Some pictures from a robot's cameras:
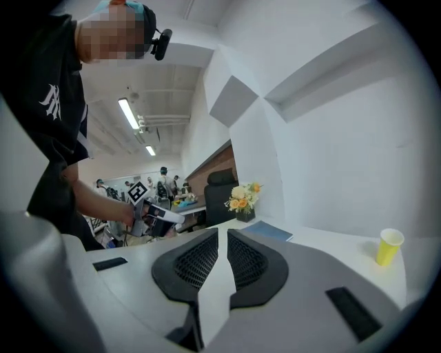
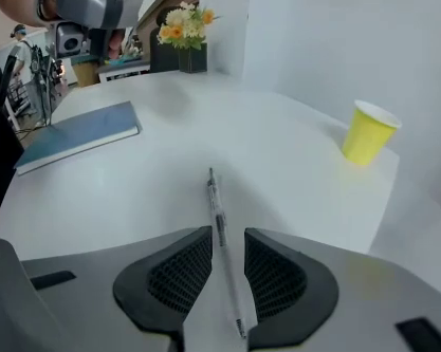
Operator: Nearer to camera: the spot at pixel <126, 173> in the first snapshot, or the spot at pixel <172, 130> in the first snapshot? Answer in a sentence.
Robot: The nearer one is the spot at pixel <172, 130> in the first snapshot.
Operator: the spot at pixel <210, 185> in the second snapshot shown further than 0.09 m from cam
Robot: yes
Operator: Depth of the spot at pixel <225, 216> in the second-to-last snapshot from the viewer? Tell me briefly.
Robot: Depth: 1.04 m.
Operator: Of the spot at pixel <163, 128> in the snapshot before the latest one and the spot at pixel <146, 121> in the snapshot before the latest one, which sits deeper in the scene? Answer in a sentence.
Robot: The spot at pixel <163, 128> in the snapshot before the latest one is farther.
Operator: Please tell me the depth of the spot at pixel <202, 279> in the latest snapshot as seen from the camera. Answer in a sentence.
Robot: I'd say 0.10 m.
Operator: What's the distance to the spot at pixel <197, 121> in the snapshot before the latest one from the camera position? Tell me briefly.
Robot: 1.88 m from the camera.
